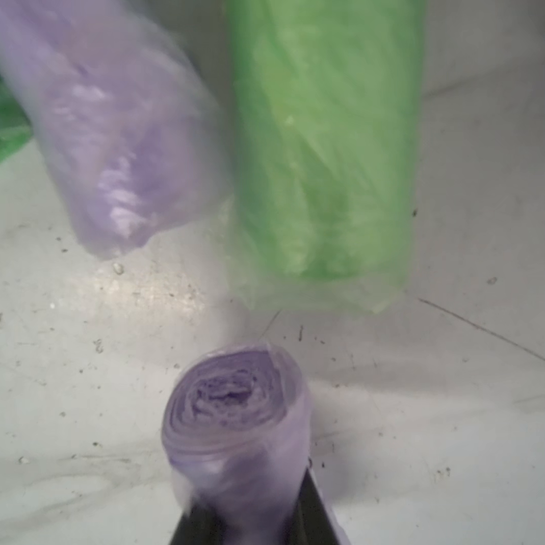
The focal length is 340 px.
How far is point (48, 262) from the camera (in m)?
0.109
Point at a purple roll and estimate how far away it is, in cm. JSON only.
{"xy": [105, 83], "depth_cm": 6.1}
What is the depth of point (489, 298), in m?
0.104
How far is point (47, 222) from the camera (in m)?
0.104
